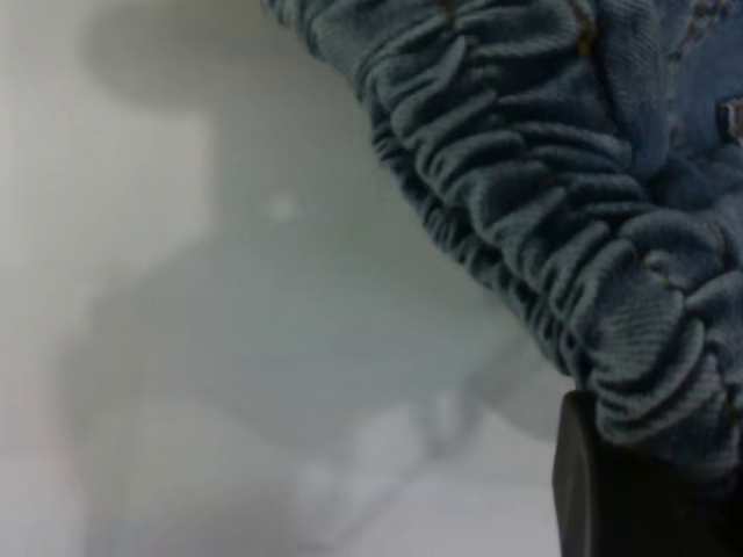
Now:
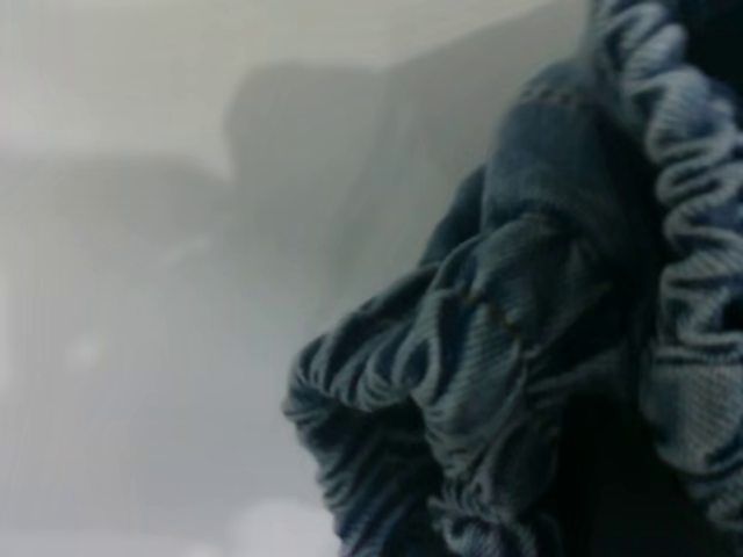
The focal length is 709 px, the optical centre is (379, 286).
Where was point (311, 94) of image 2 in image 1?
out of view
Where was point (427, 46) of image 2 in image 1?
out of view
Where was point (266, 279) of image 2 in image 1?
out of view
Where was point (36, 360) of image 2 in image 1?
out of view
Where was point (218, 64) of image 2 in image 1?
out of view
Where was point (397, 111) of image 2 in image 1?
out of view
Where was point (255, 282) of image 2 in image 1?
out of view
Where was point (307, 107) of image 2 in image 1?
out of view
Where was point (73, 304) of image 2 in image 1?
out of view
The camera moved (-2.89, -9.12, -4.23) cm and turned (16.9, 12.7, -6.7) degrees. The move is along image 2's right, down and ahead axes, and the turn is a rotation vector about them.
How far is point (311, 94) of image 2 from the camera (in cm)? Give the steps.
In image 1: out of view, so can't triangulate
Depth by eye ≈ 27.1 cm
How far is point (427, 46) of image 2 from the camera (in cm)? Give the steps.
In image 1: out of view, so can't triangulate
Depth by eye ≈ 28.9 cm
